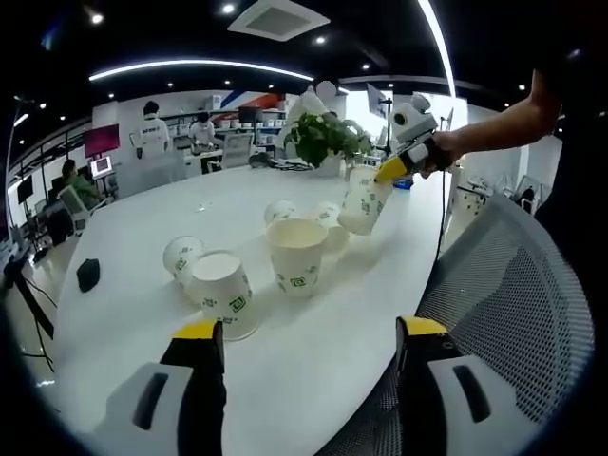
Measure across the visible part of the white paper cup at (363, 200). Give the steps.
Physical size: about 5.6 cm
Opposite edges: (347, 192), (381, 209)
Apparent size = sqrt((381 - 347)^2 + (209 - 192)^2) = 38 px
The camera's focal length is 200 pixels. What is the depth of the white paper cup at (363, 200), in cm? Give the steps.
Distance = focal length * physical size / apparent size = 200 * 5.6 / 38 = 29.5 cm
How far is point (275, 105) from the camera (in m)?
5.479
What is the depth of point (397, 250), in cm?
36.1
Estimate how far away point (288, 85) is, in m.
4.908
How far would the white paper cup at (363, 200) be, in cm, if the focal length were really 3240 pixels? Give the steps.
Distance = focal length * physical size / apparent size = 3240 * 5.6 / 38 = 477.5 cm
